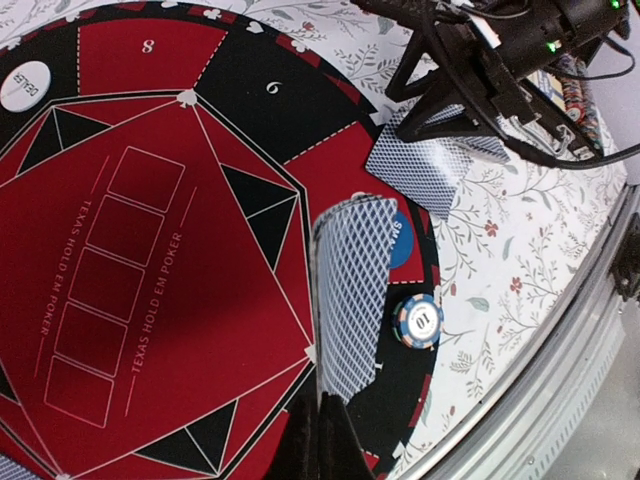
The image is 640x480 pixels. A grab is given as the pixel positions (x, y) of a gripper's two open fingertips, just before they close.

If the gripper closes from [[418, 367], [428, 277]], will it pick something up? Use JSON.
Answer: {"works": true}

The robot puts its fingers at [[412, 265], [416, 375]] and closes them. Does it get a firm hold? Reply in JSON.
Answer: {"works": true}

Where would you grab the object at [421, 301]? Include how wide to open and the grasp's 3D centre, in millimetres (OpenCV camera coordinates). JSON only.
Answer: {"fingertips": [[410, 360], [415, 281]], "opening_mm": 60, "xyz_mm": [72, 64, 243]}

